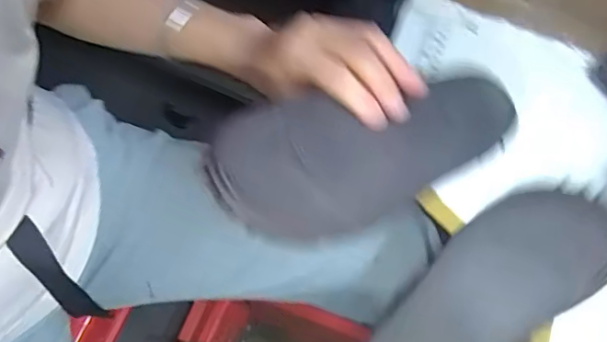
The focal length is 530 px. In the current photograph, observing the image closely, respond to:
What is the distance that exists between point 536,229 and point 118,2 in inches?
15.31

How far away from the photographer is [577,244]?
0.404 meters

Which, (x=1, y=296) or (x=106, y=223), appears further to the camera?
(x=106, y=223)

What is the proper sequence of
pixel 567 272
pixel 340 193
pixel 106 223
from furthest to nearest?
pixel 106 223 > pixel 567 272 > pixel 340 193

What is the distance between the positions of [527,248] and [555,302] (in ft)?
0.153

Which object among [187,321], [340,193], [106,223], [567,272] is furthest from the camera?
[187,321]

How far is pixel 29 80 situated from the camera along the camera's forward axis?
1.036 feet

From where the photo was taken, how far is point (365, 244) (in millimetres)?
574

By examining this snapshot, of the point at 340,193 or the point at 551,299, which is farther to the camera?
the point at 551,299

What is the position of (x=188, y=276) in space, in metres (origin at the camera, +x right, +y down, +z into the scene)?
(-0.124, 0.113, 0.568)

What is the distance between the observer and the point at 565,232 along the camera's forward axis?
40.7cm

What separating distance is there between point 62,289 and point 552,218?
41.8 cm

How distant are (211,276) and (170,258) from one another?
0.049m

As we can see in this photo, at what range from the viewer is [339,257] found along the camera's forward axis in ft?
1.892

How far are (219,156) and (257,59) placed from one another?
11.0 cm

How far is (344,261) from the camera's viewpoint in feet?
1.898

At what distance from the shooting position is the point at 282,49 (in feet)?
1.235

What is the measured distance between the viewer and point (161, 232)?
0.553 meters

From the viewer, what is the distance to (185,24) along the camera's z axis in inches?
17.37

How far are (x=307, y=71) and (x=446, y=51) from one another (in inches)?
8.92

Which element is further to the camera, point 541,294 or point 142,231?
point 142,231

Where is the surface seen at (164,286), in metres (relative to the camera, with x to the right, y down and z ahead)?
(-0.150, 0.124, 0.570)

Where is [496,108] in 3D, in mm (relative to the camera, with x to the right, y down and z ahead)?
(157, -50, 430)
